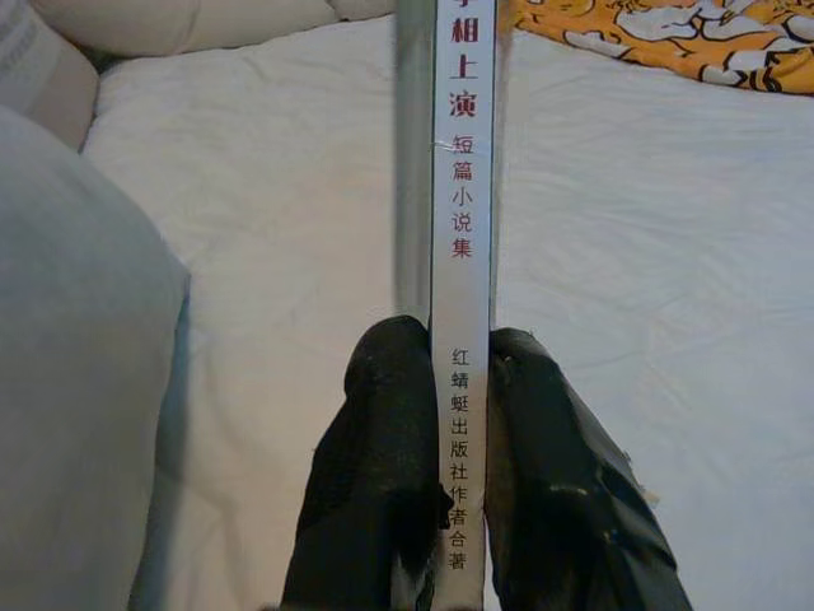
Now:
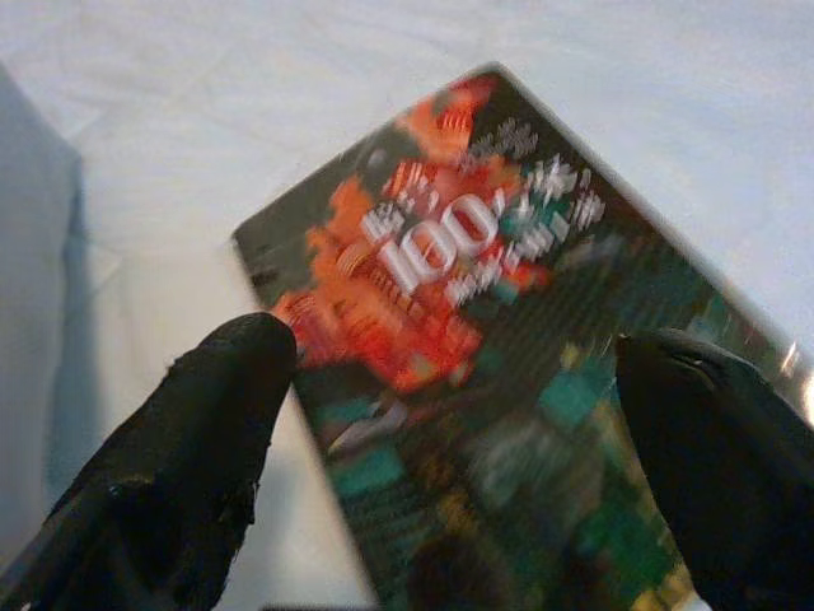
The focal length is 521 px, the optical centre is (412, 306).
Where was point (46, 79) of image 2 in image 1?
[175, 225]
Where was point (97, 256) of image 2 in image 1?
[194, 335]
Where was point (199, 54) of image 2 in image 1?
[275, 200]
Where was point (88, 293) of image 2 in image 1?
[187, 358]
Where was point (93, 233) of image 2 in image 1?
[194, 322]
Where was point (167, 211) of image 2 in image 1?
[242, 306]
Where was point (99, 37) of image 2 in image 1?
[211, 194]
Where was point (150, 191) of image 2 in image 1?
[232, 294]
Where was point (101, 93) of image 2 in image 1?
[208, 231]
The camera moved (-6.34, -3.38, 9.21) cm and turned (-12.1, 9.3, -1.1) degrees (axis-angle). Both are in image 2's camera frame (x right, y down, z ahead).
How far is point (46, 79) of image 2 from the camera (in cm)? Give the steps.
Match in image 1: (175, 225)
Lens distortion: small
Corrected for the turn = (175, 225) rotated by (12.1, -9.3, 1.1) degrees = (47, 86)
Shift in y = 86 − 79 = 7 px, too small to triangulate
Depth by eye ≈ 34.6 cm
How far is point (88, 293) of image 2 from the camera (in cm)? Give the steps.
Match in image 1: (187, 358)
Lens distortion: small
Corrected for the turn = (187, 358) rotated by (12.1, -9.3, 1.1) degrees = (77, 241)
Shift in y = 241 − 293 = -52 px
Pixels from centre = 241 − 306 = -65 px
Depth = (focal length × move down − pixels from centre × move ahead) / shift = (521 × (-3.38) − (-65) × 9.21) / (-52) = (-1760.98 − (-598.65)) / (-52) = -1162.33 / (-52) = 22.4 cm
